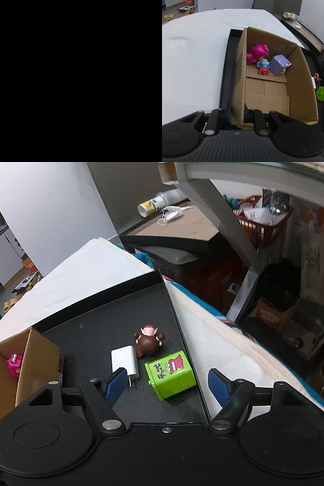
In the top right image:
camera-to-white cloth-covered table at (181, 62) distance ... 8.3 in
distance camera to the purple cube toy at (279, 64) ... 8.3 in
pixel (285, 32) observed depth ... 15.7 in
